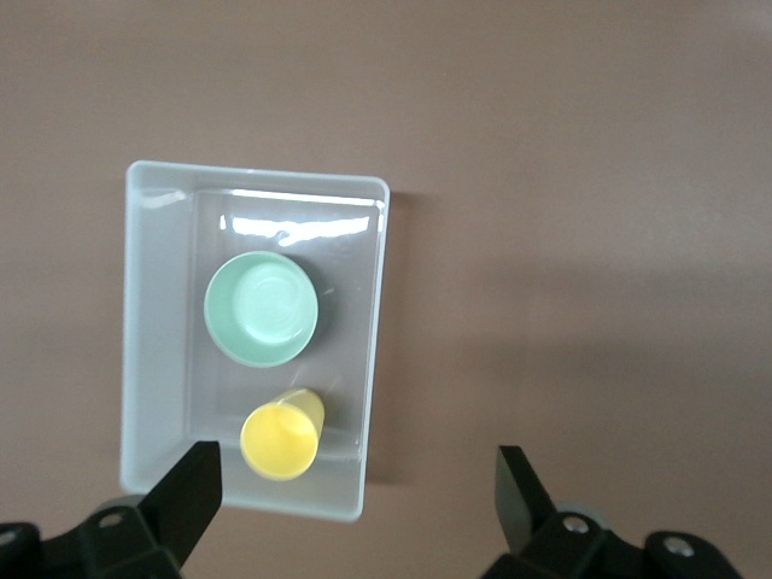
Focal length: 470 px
Question: Specify the displacement of the fingertips to the bowl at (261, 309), resolved along the gripper's left-right, up-down and forward-back axes. Answer in centimetres.
Answer: left 13.7, then up 1.3, then forward 37.2

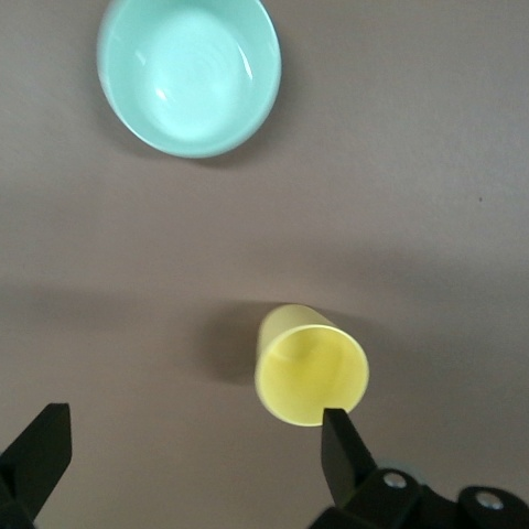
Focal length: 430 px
Question: Specify the displacement of the fingertips to the bowl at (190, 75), resolved along the gripper's left-right, up-down and forward-back axes. Answer in centimetres.
Answer: left 1.6, then up 19.5, then forward 17.8

